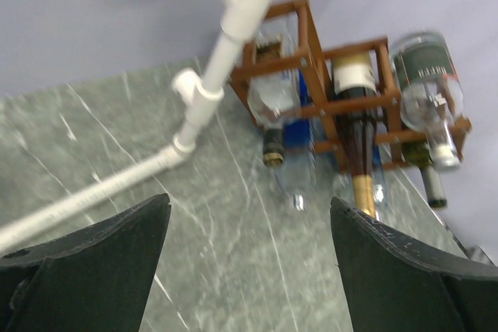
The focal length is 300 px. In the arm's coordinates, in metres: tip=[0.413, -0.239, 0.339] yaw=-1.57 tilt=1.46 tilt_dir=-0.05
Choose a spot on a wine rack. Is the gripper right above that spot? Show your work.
Wine rack: pixel (310, 58)
Going straight down, the gripper lands at: (158, 296)
Offset right in the picture: about 0.106 m
Offset up in the picture: about 0.257 m
Picture right, in the arm's axes = (cos(yaw), sin(yaw)) = (cos(-1.57), sin(-1.57)) = (0.001, -1.000)
Picture up, in the arm's axes = (-sin(yaw), cos(yaw)) = (1.000, 0.001)
Move = offset right * picture right + offset up * picture up = 0.106 * (0.001, -1.000) + 0.257 * (1.000, 0.001) = (0.257, -0.106) m
Target = tip + move = (0.413, -0.239) + (0.257, -0.106) = (0.670, -0.345) m
Length of the move = sqrt(0.257^2 + (-0.106)^2) = 0.278 m
Lined up (within 0.02 m)? 0.278 >= 0.02, so no
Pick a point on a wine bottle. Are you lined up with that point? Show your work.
Wine bottle: pixel (354, 86)
Going straight down, the gripper lands at: (158, 296)
Offset right in the picture: about 0.230 m
Offset up in the picture: about 0.316 m
Picture right, in the arm's axes = (cos(yaw), sin(yaw)) = (cos(-1.57), sin(-1.57)) = (0.001, -1.000)
Picture up, in the arm's axes = (-sin(yaw), cos(yaw)) = (1.000, 0.001)
Move = offset right * picture right + offset up * picture up = 0.230 * (0.001, -1.000) + 0.316 * (1.000, 0.001) = (0.316, -0.230) m
Target = tip + move = (0.413, -0.239) + (0.316, -0.230) = (0.729, -0.469) m
Length of the move = sqrt(0.316^2 + (-0.230)^2) = 0.391 m
Lined up (within 0.02 m)? 0.391 >= 0.02, so no
